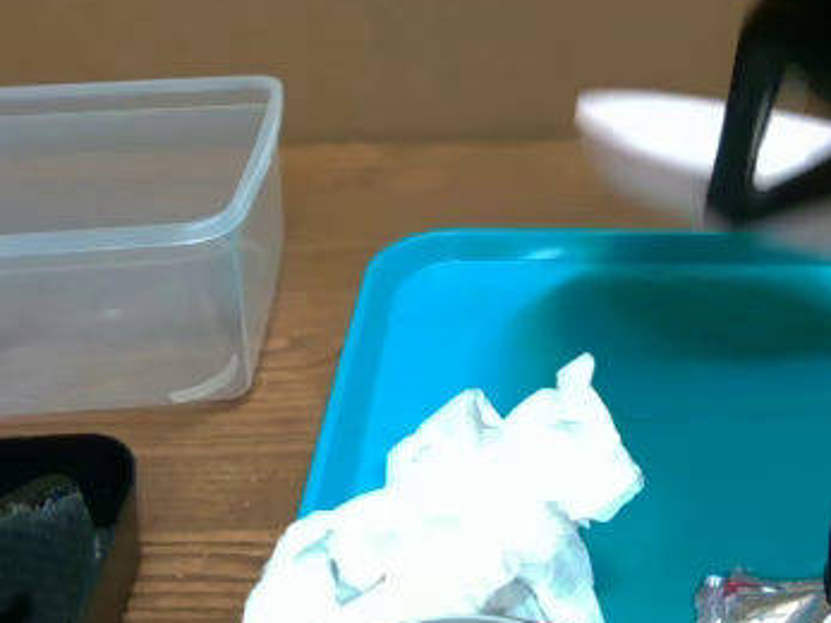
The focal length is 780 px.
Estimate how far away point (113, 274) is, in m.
0.309
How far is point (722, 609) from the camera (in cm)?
25.9
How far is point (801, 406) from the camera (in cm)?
34.9
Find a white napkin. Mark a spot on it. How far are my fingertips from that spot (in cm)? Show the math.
Where the fingertips would meet: at (456, 519), depth: about 9.5 cm
White napkin: at (451, 542), depth: about 23.7 cm
Forward = object depth - fingertip depth = 23.7 - 9.5 = 14.2 cm
Right of the fingertips: about -0.3 cm
Down from the fingertips: about 5.7 cm
Total distance = sqrt(forward^2 + right^2 + down^2) = sqrt(14.2^2 + (-0.3)^2 + 5.7^2) = 15.3 cm
